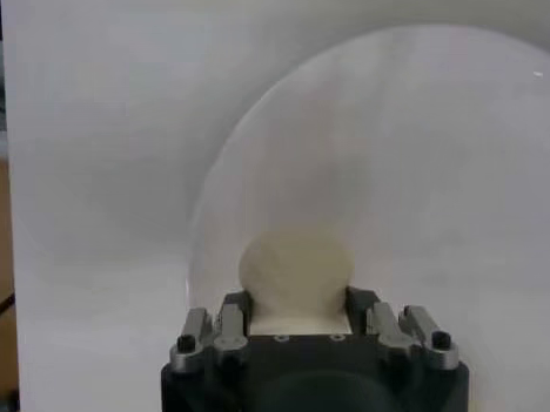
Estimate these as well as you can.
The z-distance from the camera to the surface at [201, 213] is twenty-four centimetres.
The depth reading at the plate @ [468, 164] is twenty-five centimetres.
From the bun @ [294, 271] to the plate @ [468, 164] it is fourteen centimetres.
